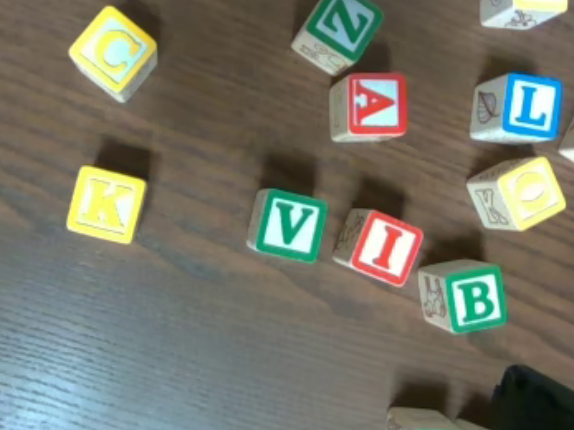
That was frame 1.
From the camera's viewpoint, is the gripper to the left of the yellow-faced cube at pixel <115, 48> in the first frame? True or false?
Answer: False.
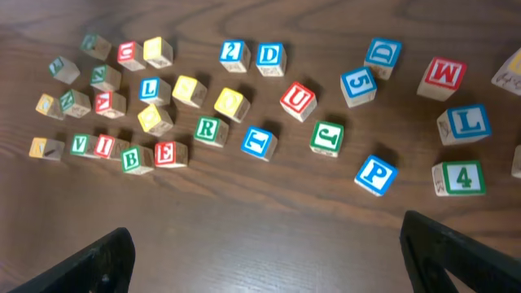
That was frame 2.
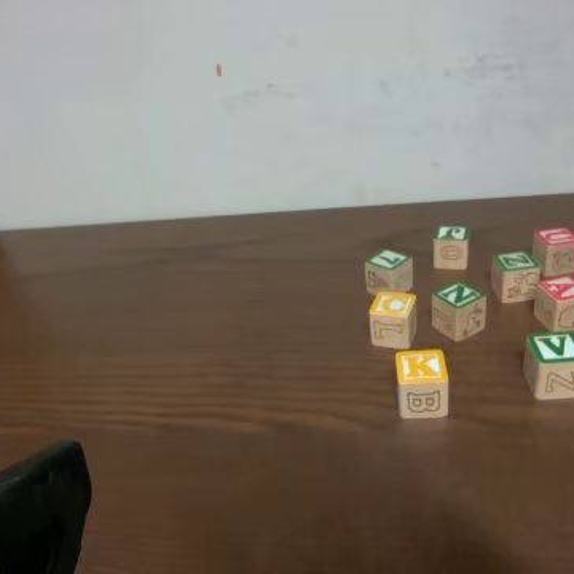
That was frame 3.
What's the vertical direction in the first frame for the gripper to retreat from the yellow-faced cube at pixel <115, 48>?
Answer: down
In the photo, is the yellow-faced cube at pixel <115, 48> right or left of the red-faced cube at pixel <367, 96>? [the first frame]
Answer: left
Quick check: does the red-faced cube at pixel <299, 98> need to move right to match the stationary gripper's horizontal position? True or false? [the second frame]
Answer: False.
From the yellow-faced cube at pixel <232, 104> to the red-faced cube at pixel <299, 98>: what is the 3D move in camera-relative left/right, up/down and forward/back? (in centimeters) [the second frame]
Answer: 8 right, 0 up and 2 back
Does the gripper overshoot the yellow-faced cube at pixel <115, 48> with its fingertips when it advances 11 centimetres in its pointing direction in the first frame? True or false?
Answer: False.
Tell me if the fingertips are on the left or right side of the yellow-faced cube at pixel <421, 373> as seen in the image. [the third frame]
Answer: left
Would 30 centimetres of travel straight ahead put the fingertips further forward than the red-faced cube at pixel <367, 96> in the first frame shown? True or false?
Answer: True.
